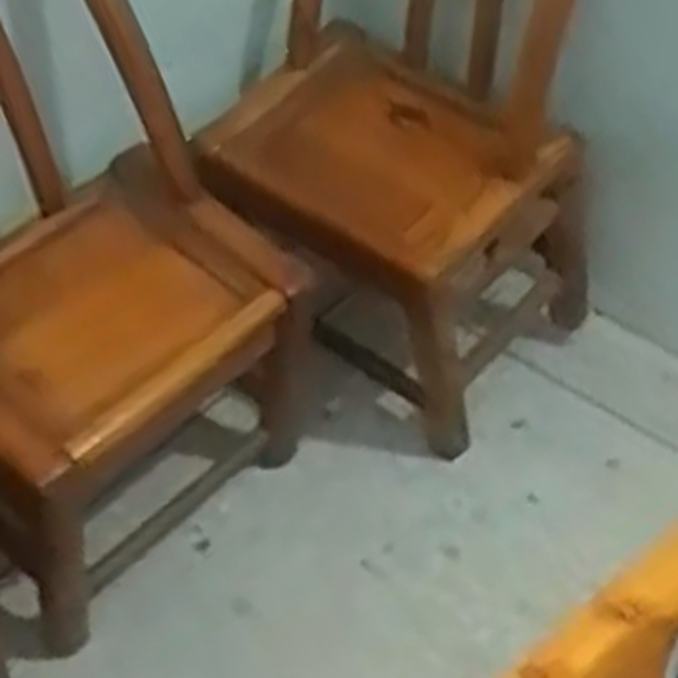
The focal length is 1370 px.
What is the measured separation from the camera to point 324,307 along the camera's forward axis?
151.7 centimetres

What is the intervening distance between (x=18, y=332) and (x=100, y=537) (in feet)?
1.365

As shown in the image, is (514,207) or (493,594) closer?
(514,207)

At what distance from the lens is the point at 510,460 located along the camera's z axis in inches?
67.13

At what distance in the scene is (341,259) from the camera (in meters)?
1.464

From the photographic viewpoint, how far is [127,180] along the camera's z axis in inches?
55.60

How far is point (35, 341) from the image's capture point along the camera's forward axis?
1407 millimetres

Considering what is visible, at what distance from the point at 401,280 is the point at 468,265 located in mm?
77

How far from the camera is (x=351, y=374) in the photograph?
5.296 feet

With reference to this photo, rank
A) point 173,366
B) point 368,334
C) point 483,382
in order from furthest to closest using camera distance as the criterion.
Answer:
1. point 483,382
2. point 368,334
3. point 173,366

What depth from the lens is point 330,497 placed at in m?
1.664

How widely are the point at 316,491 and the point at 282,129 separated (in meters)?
0.435

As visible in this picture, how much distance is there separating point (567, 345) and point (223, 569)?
510 mm

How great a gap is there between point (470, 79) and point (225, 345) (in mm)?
390

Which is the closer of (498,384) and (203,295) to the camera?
(203,295)

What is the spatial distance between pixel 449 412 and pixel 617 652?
2.665 feet

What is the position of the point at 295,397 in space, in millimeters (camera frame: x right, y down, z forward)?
(-50, 68, 1624)

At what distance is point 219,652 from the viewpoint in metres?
1.583

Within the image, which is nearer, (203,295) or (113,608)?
(203,295)

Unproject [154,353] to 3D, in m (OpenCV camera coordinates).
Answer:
(-0.185, 0.014, 1.399)

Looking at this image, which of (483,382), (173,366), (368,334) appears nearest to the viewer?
(173,366)

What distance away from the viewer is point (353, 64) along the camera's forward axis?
1557 mm

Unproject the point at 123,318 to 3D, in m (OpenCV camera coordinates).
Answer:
(-0.219, -0.021, 1.416)
